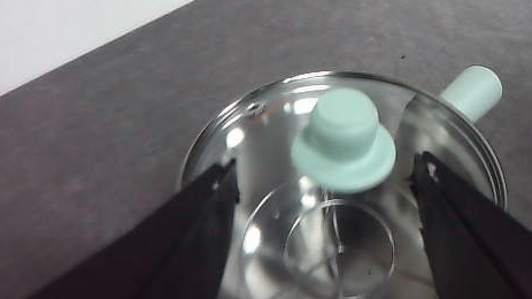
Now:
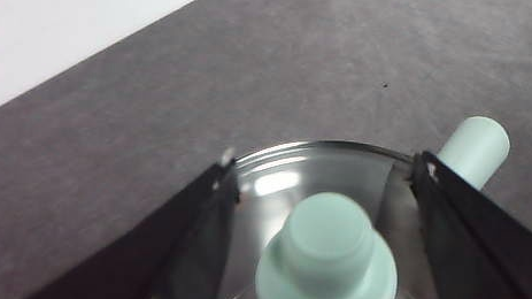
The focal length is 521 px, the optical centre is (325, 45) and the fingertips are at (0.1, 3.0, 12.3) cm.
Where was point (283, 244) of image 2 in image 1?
[311, 122]
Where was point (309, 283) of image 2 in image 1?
[331, 147]
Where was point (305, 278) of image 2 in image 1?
[328, 143]
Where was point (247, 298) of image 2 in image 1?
[284, 194]
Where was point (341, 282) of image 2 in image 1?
[354, 145]
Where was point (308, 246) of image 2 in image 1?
[331, 117]
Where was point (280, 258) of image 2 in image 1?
[309, 134]
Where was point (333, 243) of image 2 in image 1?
[350, 116]
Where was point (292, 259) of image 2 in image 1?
[318, 128]
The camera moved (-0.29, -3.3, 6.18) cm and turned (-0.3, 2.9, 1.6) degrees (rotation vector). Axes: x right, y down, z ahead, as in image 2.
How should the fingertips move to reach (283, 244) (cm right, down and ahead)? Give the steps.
Same point in image 1: (311, 122)
Lens distortion: small
Without the rotation = (311, 122) rotated by (0.3, -2.9, -1.6) degrees = (287, 120)
Disparity in y = 120 - 244 = -124 px
Pixels from centre = 120 - 45 = 75 px
Depth = (focal length * move down - pixels from centre * move ahead) / disparity = (521 * (-3.3) - 75 * 6.18) / (-124) = (-1719.3 - 463.5) / (-124) = -2182.8 / (-124) = 17.6 cm
Right of the camera = (x - centre x) * depth / focal length = (283 - 325) * 17.6 / 521 = -1.4 cm
Down from the camera = (y - centre y) * depth / focal length = (244 - 45) * 17.6 / 521 = 6.7 cm
From the fingertips = (right, down, depth) - fingertips = (-1.4, 6.7, 17.6) - (0.1, 3.0, 12.3) = (-1.5, 3.7, 5.3) cm
Is that point where the fingertips would close? no
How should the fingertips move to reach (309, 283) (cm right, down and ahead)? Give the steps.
Same point in image 1: (331, 147)
Lens distortion: small
Without the rotation = (331, 147) rotated by (0.3, -2.9, -1.6) degrees = (307, 144)
Disparity in y = 144 - 283 = -139 px
Pixels from centre = 144 - 45 = 99 px
Depth = (focal length * move down - pixels from centre * move ahead) / disparity = (521 * (-3.3) - 99 * 6.18) / (-139) = (-1719.3 - 611.82) / (-139) = -2331.12 / (-139) = 16.8 cm
Right of the camera = (x - centre x) * depth / focal length = (309 - 325) * 16.8 / 521 = -0.5 cm
Down from the camera = (y - centre y) * depth / focal length = (283 - 45) * 16.8 / 521 = 7.7 cm
From the fingertips = (right, down, depth) - fingertips = (-0.5, 7.7, 16.8) - (0.1, 3.0, 12.3) = (-0.6, 4.7, 4.5) cm
Is that point where the fingertips would close? no
